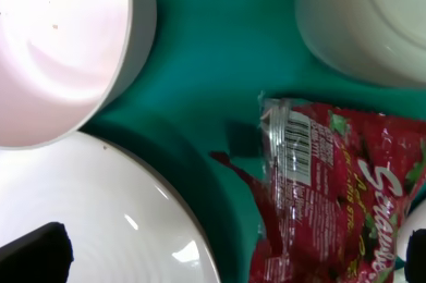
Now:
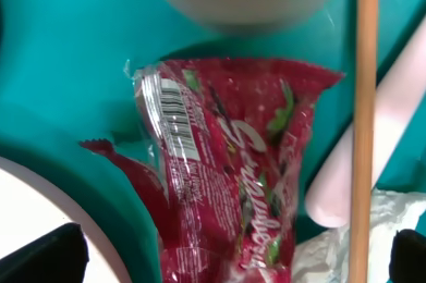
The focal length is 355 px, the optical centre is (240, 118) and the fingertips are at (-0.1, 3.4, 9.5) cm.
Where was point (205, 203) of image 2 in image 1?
[304, 222]
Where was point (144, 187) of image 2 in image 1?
[263, 203]
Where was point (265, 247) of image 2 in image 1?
[376, 274]
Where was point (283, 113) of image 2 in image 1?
[419, 167]
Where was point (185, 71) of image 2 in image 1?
[336, 116]
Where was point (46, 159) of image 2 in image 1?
[164, 156]
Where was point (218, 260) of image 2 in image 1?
[303, 275]
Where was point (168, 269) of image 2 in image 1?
[258, 274]
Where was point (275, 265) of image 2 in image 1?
out of view
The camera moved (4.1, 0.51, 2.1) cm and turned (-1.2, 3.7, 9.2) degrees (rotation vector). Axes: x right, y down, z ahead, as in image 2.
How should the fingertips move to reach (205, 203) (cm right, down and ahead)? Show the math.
Match in image 1: (304, 222)
Lens distortion: small
Without the rotation = (304, 222) rotated by (1.2, -3.7, -9.2) degrees = (295, 203)
Shift in x = 295 − 205 = 90 px
Pixels from centre = 295 − 240 = 55 px
Depth = (focal length × move right − pixels from centre × move ahead) / shift = (355 × 4.1 − 55 × 2.1) / 90 = (1455.5 − 115.5) / 90 = 1340 / 90 = 14.9 cm
Right of the camera = (x − centre x) × depth / focal length = (205 − 240) × 14.9 / 355 = -1.5 cm
Down from the camera = (y − centre y) × depth / focal length = (203 − 118) × 14.9 / 355 = 3.6 cm
From the fingertips = (right, down, depth) − fingertips = (-1.5, 3.6, 14.9) − (-0.1, 3.4, 9.5) = (-1.4, 0.2, 5.4) cm
Is that point where the fingertips would close? no
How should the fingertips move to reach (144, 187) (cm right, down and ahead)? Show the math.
Match in image 1: (263, 203)
Lens distortion: small
Without the rotation = (263, 203) rotated by (1.2, -3.7, -9.2) degrees = (253, 192)
Shift in x = 253 − 144 = 109 px
Pixels from centre = 253 − 240 = 13 px
Depth = (focal length × move right − pixels from centre × move ahead) / shift = (355 × 4.1 − 13 × 2.1) / 109 = (1455.5 − 27.3) / 109 = 1428.2 / 109 = 13.1 cm
Right of the camera = (x − centre x) × depth / focal length = (144 − 240) × 13.1 / 355 = -3.5 cm
Down from the camera = (y − centre y) × depth / focal length = (187 − 118) × 13.1 / 355 = 2.5 cm
From the fingertips = (right, down, depth) − fingertips = (-3.5, 2.5, 13.1) − (-0.1, 3.4, 9.5) = (-3.4, -0.9, 3.6) cm
Is that point where the fingertips would close? no
